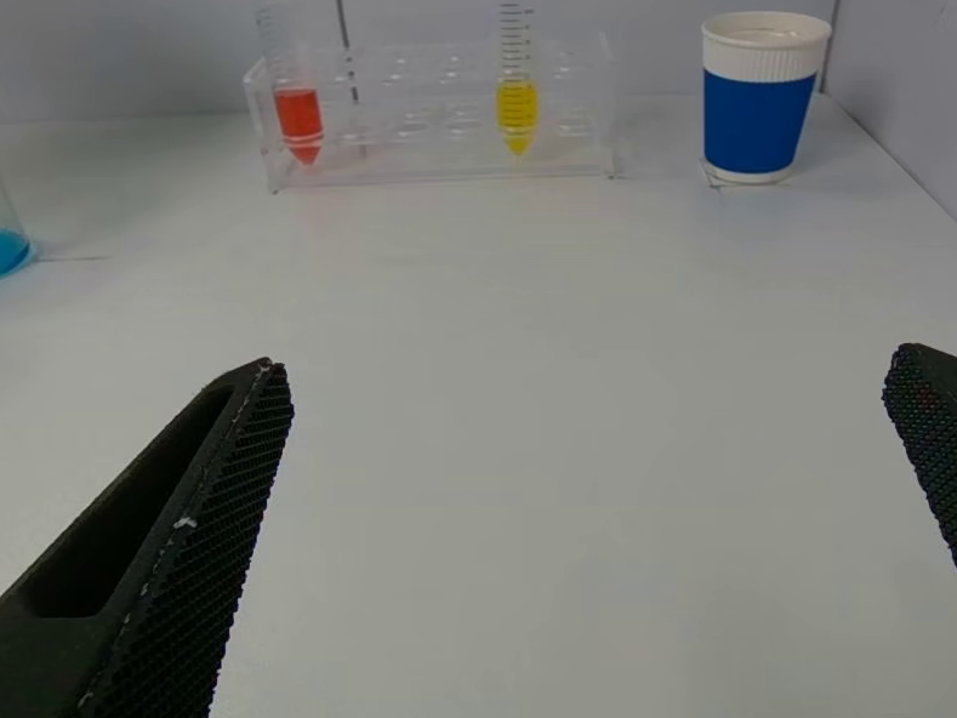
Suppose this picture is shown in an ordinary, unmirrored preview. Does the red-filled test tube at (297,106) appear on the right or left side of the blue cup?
left
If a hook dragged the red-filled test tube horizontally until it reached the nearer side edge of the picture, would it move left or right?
left
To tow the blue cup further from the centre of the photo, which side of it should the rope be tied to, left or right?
right
